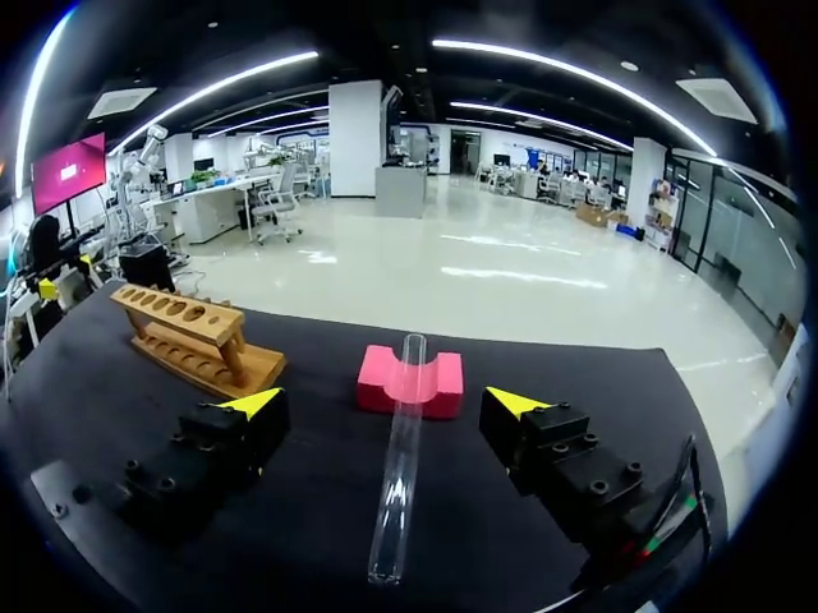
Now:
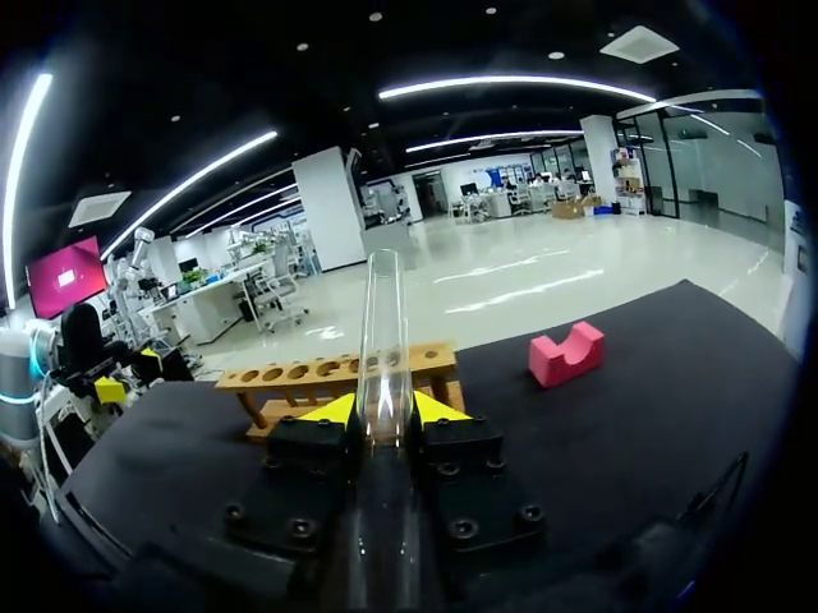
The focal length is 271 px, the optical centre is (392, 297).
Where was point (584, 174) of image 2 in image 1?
[621, 189]
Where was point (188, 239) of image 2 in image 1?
[210, 138]
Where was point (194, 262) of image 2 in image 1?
[211, 162]
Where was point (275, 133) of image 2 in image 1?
[316, 53]
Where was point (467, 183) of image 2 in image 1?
[502, 153]
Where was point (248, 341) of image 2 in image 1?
[237, 249]
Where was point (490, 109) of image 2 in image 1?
[547, 91]
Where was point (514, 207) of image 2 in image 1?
[541, 192]
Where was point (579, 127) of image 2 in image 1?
[631, 143]
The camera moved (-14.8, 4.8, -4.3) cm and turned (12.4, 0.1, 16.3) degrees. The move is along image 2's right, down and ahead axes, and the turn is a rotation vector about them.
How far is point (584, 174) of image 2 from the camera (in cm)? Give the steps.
Match in image 1: (621, 189)
Lens distortion: too large to triangulate
Estimated depth: about 468.2 cm
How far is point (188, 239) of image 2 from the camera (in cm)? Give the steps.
Match in image 1: (210, 138)
Lens distortion: too large to triangulate
Estimated depth: about 501.7 cm
